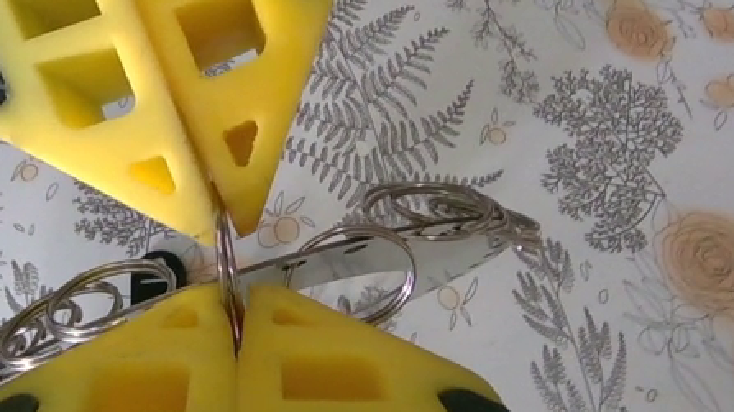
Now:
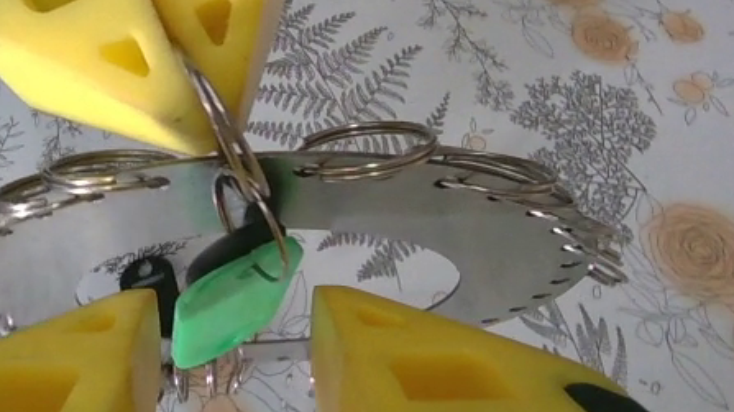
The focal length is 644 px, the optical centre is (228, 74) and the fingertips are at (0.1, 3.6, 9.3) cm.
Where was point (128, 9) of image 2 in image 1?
[160, 132]
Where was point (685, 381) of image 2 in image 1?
[682, 391]
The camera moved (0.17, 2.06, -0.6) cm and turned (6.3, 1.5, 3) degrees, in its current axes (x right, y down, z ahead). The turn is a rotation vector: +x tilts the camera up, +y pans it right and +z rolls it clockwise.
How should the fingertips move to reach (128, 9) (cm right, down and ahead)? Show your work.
In image 1: (160, 132)
Lens distortion: small
With the camera's turn undone = (160, 132) rotated by (-6.3, -1.5, -3) degrees = (147, 209)
Shift in y = 209 - 9 = 200 px
Pixels from centre = 209 - 74 = 135 px
Depth = (focal length * move down - pixels from centre * move ahead) / shift = (644 * 2.06 - 135 * (-0.6)) / 200 = (1326.64 - (-81)) / 200 = 1407.64 / 200 = 7.0 cm
Right of the camera = (x - centre x) * depth / focal length = (128 - 228) * 7.0 / 644 = -1.1 cm
Down from the camera = (y - centre y) * depth / focal length = (9 - 74) * 7.0 / 644 = -0.7 cm
From the fingertips = (right, down, depth) - fingertips = (-1.1, -0.7, 7.0) - (0.1, 3.6, 9.3) = (-1.2, -4.3, -2.3) cm
Between the fingers? no
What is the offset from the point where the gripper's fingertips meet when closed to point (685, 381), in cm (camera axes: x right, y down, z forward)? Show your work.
In image 1: (682, 391)
Lens distortion: small
With the camera's turn undone = (682, 391) rotated by (-6.3, -1.5, -3) degrees = (702, 452)
Shift in y = 452 - 381 = 71 px
Pixels from centre = 452 - 74 = 378 px
Depth = (focal length * move down - pixels from centre * move ahead) / shift = (644 * 2.06 - 378 * (-0.6)) / 71 = (1326.64 - (-226.8)) / 71 = 1553.44 / 71 = 21.9 cm
Right of the camera ~ 15.8 cm
Down from the camera ~ 10.6 cm
From the fingertips = (right, down, depth) - fingertips = (15.8, 10.6, 21.9) - (0.1, 3.6, 9.3) = (15.7, 7.0, 12.6) cm
Between the fingers? no
